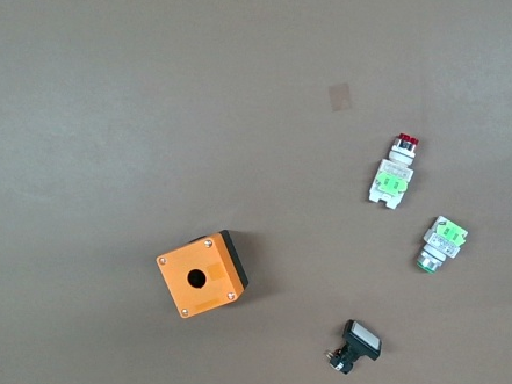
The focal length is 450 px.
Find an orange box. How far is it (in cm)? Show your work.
Position in the image: (202, 272)
Opposite edges: (169, 289), (240, 260)
Apparent size = √((240 - 169)² + (289 - 260)²) = 77 px
Actual size ≈ 8.8 cm
Distance = focal length × actual size / apparent size = 450 × 8.8 / 77 = 51.4 cm
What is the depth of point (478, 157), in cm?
52.3
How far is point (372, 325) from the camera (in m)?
0.57
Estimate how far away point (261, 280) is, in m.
0.56
